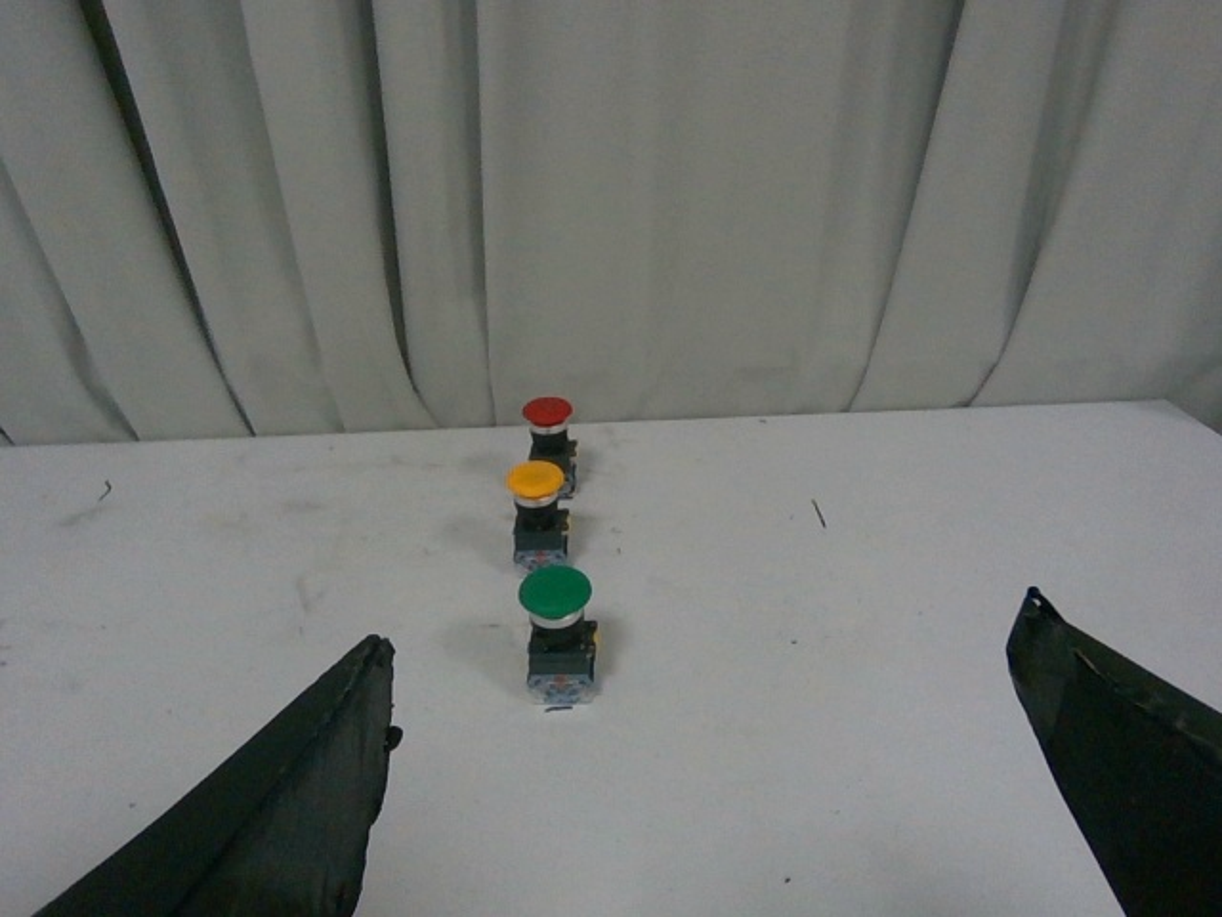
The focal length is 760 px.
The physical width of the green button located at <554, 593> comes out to 3.6 centimeters.
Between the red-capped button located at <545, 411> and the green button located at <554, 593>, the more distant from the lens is the red-capped button.
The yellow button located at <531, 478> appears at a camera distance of 49.0 centimeters.
